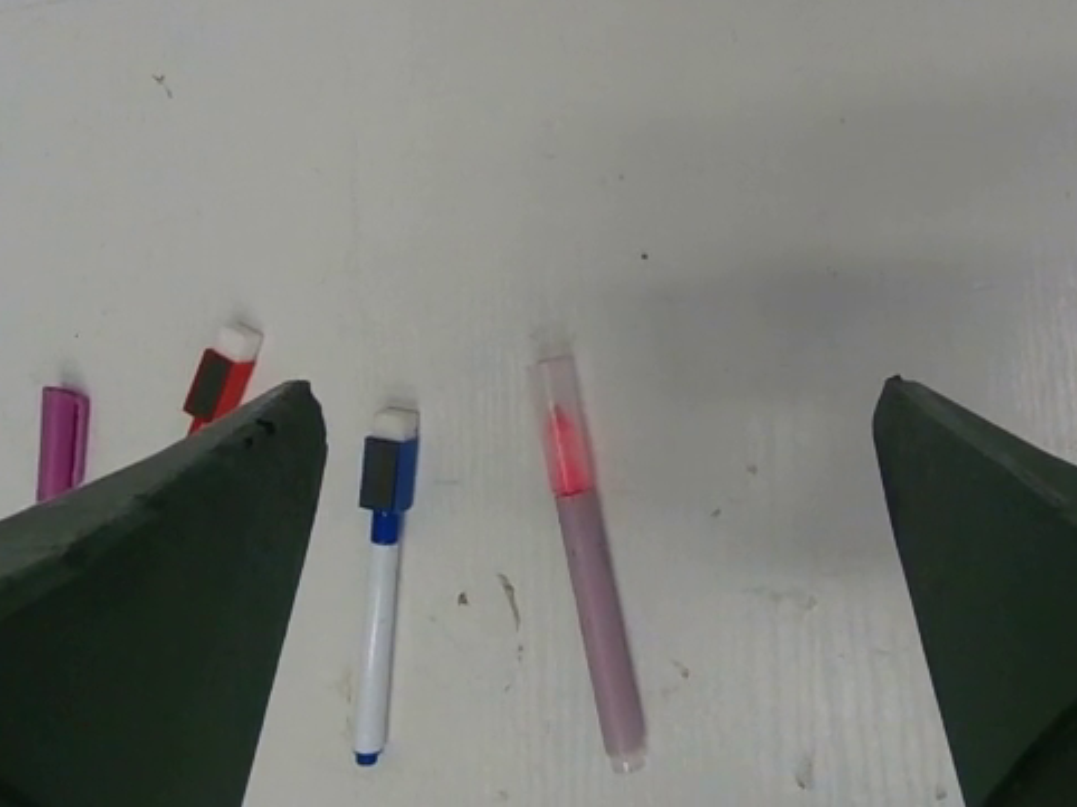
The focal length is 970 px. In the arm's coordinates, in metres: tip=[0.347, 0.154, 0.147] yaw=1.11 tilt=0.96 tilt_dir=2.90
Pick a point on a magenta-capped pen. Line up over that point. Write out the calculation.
Magenta-capped pen: at (559, 399)
Going straight down, the gripper lands at: (752, 363)
Gap right in the image ≈ -0.057 m
Gap up in the image ≈ -0.011 m
Image right, in the arm's axes = (cos(yaw), sin(yaw)) = (cos(1.11), sin(1.11)) = (0.445, 0.896)
Image up, in the arm's axes = (-sin(yaw), cos(yaw)) = (-0.896, 0.445)
Move = gap right × image right + gap up × image up = -0.057 × (0.445, 0.896) + (-0.011) × (-0.896, 0.445) = (-0.016, -0.056) m
Target = tip + move = (0.347, 0.154) + (-0.016, -0.056) = (0.331, 0.098) m
Distance to move = √((-0.016)² + (-0.056)²) = 0.058 m
Already lined up (within 0.02 m)? 0.058 ≥ 0.02, so no
